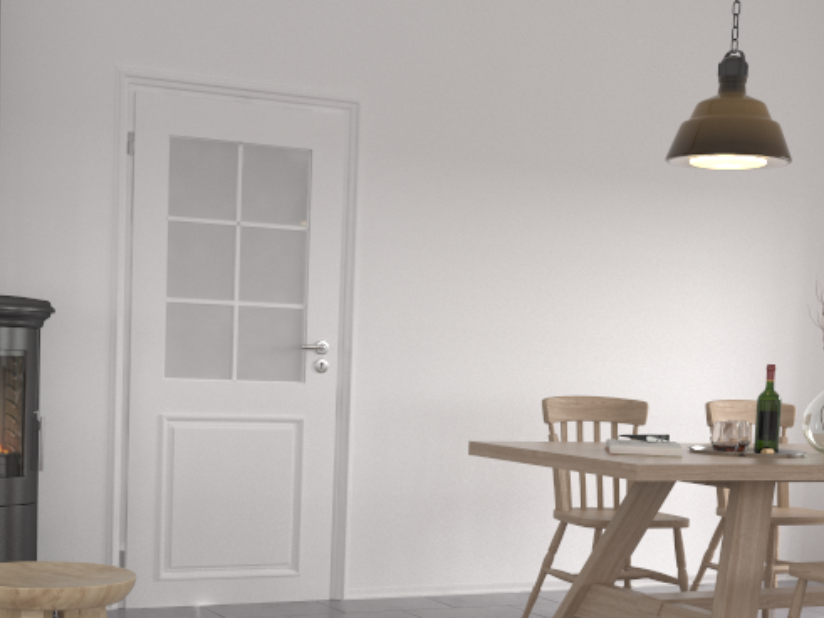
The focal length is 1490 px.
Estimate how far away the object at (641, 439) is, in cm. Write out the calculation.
Edge pixels: (613, 437), (670, 439)
Physical span ≈ 18.5 cm
Span in pixels = √((670 − 613)² + (439 − 437)²) = 57 px
Depth = focal length × physical span ÷ span in pixels = 1490 × 18.5 ÷ 57 = 483.6 cm
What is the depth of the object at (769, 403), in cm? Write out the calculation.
Edge pixels: (772, 363), (765, 452)
Physical span ≈ 30.2 cm
Span in pixels = √((772 − 765)² + (452 − 363)²) = 89 px
Depth = focal length × physical span ÷ span in pixels = 1490 × 30.2 ÷ 89 = 505.6 cm
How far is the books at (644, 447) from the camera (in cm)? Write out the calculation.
Edge pixels: (604, 445), (685, 447)
Physical span ≈ 26.3 cm
Span in pixels = √((685 − 604)² + (447 − 445)²) = 81 px
Depth = focal length × physical span ÷ span in pixels = 1490 × 26.3 ÷ 81 = 483.8 cm
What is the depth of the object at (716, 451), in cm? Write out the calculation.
Edge pixels: (689, 448), (805, 453)
Physical span ≈ 39.3 cm
Span in pixels = √((805 − 689)² + (453 − 448)²) = 116 px
Depth = focal length × physical span ÷ span in pixels = 1490 × 39.3 ÷ 116 = 504.8 cm
